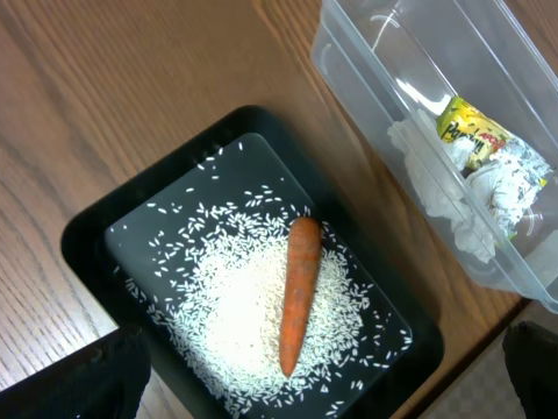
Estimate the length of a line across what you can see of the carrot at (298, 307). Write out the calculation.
Real size ≈ 12.6 cm
Endpoints: (293, 370), (307, 218)
Size in the image = √((307 - 293)² + (370 - 218)²) = 153 px
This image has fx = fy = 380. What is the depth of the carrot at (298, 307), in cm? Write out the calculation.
Distance = focal length × real size / size in the image = 380 × 12.6 / 153 = 31.3 cm
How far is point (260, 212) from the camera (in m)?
0.332
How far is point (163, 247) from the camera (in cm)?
31.0
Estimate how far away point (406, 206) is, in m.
0.369
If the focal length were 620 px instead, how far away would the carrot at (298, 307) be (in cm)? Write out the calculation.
Distance = focal length × real size / size in the image = 620 × 12.6 / 153 = 51.1 cm
